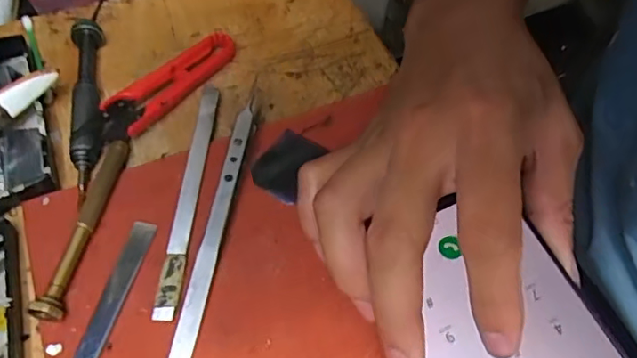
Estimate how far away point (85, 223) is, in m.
0.249
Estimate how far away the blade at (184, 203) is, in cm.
27.1
